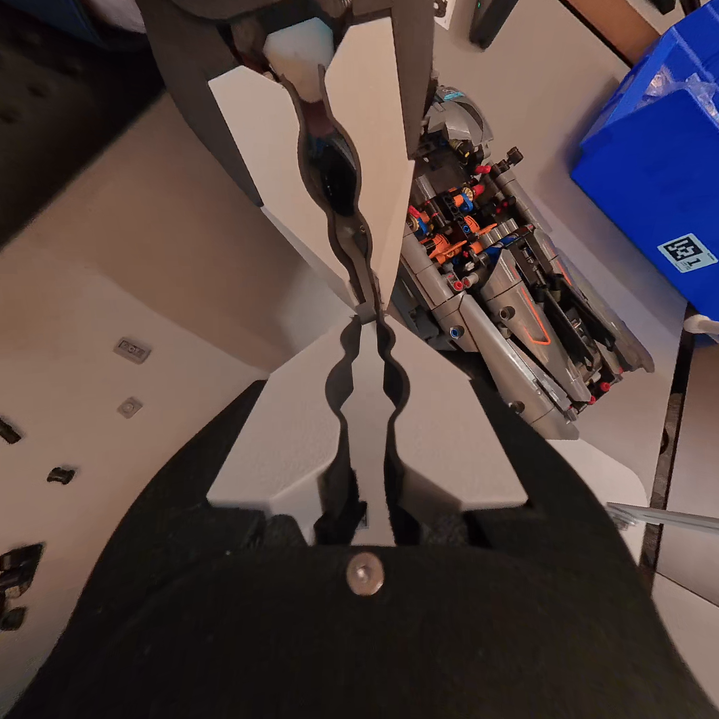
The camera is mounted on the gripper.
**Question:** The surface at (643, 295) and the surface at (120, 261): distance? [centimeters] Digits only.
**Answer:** 46

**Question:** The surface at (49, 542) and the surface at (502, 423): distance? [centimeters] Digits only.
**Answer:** 23

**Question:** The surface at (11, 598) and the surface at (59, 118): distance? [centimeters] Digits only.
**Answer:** 25

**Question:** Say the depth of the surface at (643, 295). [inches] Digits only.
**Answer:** 13

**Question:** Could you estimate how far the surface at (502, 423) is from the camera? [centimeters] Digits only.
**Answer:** 8

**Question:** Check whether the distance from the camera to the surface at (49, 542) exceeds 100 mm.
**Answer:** yes

